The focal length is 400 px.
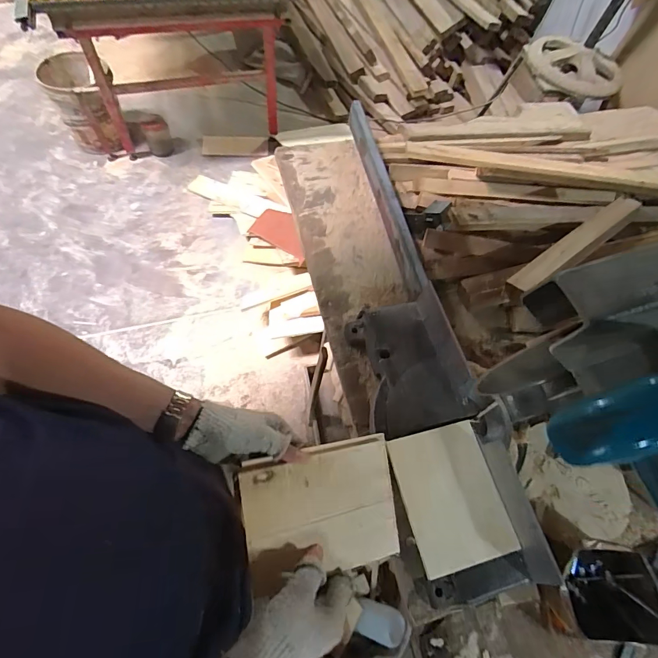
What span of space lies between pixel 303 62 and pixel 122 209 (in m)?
1.150

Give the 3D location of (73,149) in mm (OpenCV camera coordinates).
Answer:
(-1164, -819, 1810)

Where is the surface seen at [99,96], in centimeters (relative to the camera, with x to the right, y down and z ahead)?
(-91.4, -92.8, 158.3)

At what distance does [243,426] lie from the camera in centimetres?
44.9

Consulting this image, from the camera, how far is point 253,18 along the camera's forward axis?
1366mm

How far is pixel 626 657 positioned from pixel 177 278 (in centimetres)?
157.3

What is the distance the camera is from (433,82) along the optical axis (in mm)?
1859

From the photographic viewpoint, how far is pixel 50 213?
1636mm

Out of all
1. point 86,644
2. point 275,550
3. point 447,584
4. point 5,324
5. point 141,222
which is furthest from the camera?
point 141,222

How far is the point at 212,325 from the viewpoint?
149.4 cm

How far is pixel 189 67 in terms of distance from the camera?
2.089 metres

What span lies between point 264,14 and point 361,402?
1414mm

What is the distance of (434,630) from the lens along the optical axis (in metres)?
0.535

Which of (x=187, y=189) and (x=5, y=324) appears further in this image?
(x=187, y=189)

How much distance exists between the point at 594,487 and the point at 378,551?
1.256 feet

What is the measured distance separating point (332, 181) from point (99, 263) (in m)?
1.148

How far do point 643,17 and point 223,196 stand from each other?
5.357 feet

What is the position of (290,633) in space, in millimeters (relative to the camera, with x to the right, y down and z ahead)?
(-36, 283, 368)

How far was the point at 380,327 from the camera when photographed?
0.684 metres

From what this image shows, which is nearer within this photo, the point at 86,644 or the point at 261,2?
the point at 86,644

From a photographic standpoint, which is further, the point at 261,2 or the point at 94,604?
the point at 261,2

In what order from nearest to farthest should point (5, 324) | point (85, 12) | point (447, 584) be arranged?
point (5, 324) < point (447, 584) < point (85, 12)

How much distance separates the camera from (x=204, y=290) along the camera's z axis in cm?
155.9
